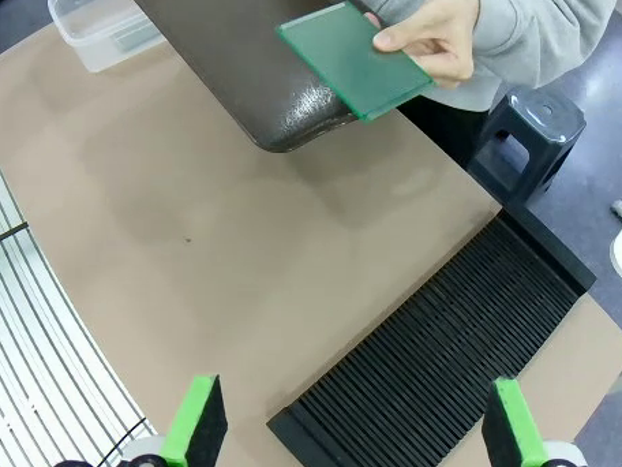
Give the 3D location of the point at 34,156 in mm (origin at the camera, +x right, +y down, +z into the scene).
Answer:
(-462, -131, 724)

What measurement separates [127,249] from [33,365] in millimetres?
282

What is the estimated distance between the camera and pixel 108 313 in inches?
24.50

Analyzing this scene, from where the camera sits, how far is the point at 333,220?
70.8 centimetres

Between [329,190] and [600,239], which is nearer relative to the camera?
[329,190]

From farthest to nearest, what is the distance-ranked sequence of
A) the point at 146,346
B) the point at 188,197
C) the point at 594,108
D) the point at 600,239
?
the point at 594,108, the point at 600,239, the point at 188,197, the point at 146,346

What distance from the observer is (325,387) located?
580mm

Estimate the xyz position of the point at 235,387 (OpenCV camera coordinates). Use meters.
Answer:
(-0.097, 0.192, 0.593)

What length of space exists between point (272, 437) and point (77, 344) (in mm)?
377

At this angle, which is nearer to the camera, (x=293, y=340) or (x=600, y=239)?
(x=293, y=340)

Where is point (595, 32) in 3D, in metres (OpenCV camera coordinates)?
(0.378, -0.277, 0.546)

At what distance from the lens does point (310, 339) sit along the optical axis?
0.627 m

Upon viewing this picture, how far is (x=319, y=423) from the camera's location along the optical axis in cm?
56.1

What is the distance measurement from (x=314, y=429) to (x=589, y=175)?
1.821 meters

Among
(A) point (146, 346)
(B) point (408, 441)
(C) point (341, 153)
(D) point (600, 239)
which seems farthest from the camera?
(D) point (600, 239)

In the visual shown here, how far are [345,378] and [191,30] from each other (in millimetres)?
487

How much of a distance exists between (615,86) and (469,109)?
1.931 metres

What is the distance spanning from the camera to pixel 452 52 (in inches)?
17.54

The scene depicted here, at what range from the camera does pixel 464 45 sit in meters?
0.441

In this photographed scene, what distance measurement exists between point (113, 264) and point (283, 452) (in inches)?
13.52

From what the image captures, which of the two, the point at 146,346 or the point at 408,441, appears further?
the point at 146,346

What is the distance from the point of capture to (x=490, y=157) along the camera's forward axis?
1.734 m

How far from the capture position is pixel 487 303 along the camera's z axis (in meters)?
0.645
